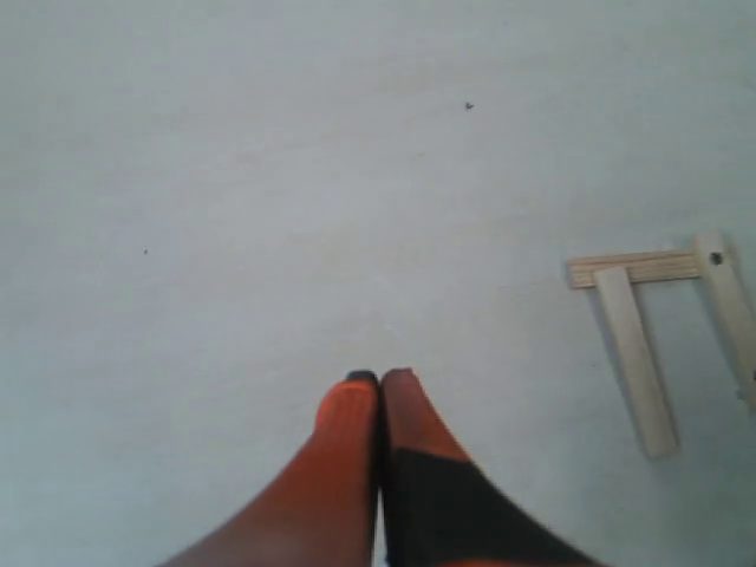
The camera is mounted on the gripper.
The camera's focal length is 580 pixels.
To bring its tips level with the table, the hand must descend 21.1 cm.
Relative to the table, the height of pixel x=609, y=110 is 0.0 cm.
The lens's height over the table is 33.3 cm.
